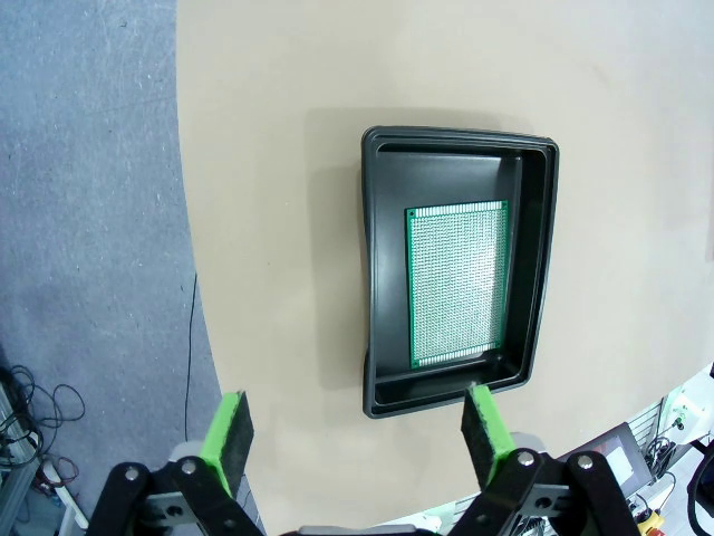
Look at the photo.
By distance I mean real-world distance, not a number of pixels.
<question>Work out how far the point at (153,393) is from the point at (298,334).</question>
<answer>1156 millimetres</answer>
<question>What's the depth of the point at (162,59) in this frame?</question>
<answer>909 millimetres</answer>
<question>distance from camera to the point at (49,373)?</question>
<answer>1050 millimetres</answer>
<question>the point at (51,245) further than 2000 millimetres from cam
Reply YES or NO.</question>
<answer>NO</answer>
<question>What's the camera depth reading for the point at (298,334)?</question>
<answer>264 millimetres</answer>
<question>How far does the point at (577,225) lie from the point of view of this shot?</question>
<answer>306 millimetres</answer>
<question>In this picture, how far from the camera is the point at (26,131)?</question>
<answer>841 millimetres</answer>
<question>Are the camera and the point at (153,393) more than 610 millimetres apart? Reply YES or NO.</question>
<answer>YES</answer>
